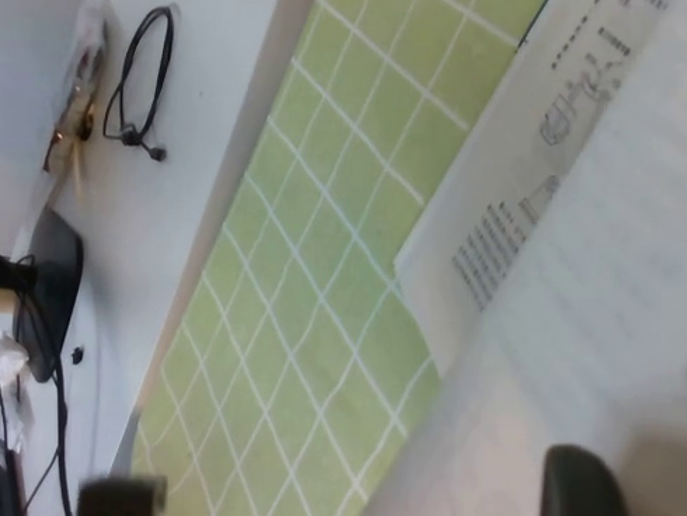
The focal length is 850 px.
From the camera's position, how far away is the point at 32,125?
1335 millimetres

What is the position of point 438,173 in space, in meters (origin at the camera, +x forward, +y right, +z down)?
(0.391, 0.044, -0.039)

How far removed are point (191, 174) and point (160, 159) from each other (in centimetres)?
8.1

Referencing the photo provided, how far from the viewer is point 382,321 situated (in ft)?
1.33

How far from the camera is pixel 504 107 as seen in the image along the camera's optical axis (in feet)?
1.16

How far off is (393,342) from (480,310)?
0.233ft

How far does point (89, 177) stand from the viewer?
929 millimetres

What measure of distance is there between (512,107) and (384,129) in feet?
0.34

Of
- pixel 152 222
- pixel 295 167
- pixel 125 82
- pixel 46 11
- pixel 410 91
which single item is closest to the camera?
pixel 410 91

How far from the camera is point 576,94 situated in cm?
30.8

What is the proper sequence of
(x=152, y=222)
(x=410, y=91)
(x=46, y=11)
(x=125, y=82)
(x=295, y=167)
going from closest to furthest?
(x=410, y=91), (x=295, y=167), (x=152, y=222), (x=125, y=82), (x=46, y=11)

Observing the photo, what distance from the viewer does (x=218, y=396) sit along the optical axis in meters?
0.54

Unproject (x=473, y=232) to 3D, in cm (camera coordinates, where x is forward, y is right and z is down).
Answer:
(34.6, 5.3, -1.1)

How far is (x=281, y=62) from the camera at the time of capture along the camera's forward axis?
623 millimetres

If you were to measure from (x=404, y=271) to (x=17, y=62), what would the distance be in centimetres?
106.8

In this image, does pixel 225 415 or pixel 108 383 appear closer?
pixel 225 415

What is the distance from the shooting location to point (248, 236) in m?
0.56

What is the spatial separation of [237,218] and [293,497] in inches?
8.30

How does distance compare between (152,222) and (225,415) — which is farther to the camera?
(152,222)

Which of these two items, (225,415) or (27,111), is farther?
(27,111)

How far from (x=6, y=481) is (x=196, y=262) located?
434 millimetres

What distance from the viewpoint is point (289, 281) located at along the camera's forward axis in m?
0.49

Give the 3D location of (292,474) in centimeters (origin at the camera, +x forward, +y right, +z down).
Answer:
(44.4, -2.7, 11.4)
